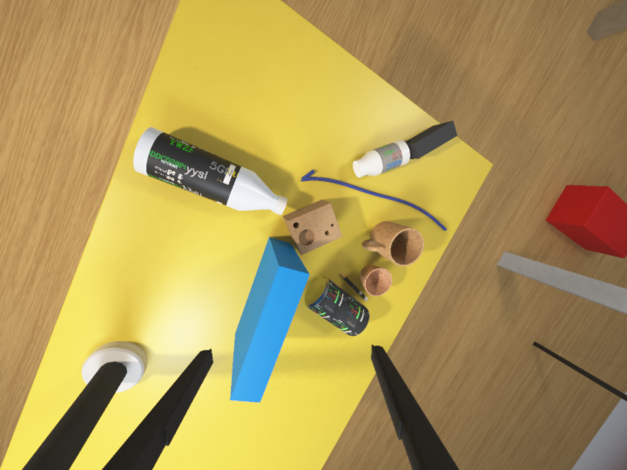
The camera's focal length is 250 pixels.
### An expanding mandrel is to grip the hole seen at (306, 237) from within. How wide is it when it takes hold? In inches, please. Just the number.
1.1

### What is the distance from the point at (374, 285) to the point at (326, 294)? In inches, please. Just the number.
5.2

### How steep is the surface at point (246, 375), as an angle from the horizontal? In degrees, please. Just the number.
0

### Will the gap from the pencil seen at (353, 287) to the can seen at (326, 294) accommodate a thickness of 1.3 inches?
No

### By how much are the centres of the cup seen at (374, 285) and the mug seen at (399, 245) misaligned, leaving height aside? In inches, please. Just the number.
3.3

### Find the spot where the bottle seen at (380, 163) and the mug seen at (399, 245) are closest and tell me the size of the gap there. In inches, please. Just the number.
3.8

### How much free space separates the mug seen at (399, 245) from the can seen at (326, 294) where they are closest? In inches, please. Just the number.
3.4

